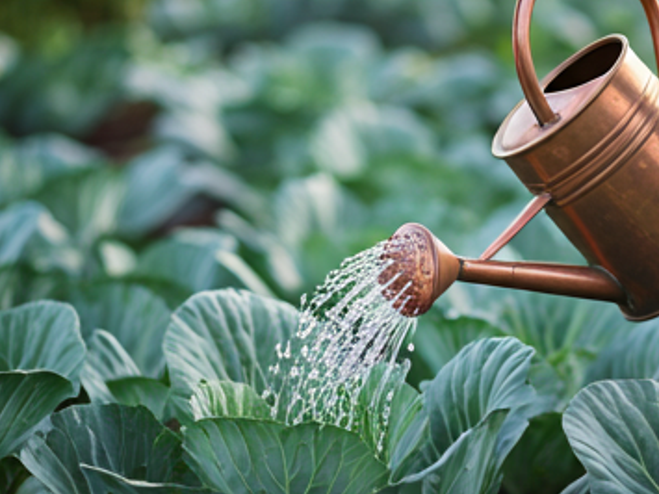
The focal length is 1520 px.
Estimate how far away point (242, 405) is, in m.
1.148
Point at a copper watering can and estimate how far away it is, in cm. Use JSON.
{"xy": [604, 181], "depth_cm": 110.8}
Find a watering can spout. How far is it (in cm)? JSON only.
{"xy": [444, 268], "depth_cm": 104.7}
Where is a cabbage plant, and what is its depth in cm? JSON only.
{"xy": [271, 459], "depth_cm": 105.8}
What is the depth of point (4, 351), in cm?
123.9
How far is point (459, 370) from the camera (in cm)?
118.7
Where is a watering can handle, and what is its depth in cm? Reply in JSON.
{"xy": [526, 36], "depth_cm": 108.4}
